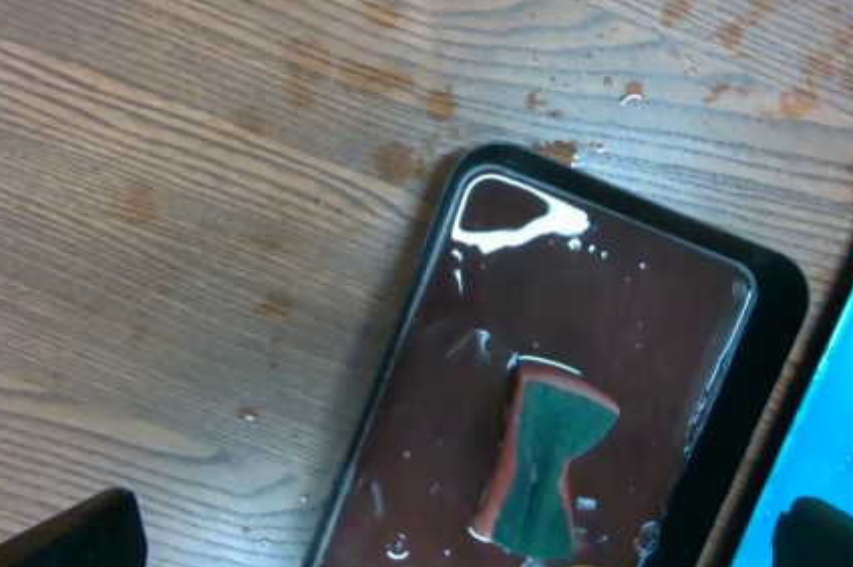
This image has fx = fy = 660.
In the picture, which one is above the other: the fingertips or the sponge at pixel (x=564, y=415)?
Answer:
the sponge at pixel (x=564, y=415)
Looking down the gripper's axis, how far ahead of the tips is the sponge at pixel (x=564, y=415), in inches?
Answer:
7.7 in
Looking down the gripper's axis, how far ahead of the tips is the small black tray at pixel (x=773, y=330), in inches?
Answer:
8.7 in
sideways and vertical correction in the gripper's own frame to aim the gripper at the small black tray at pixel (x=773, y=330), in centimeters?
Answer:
right: 16.0 cm; down: 9.1 cm
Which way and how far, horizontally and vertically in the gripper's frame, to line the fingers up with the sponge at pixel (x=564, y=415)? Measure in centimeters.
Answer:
right: 5.2 cm; down: 12.6 cm
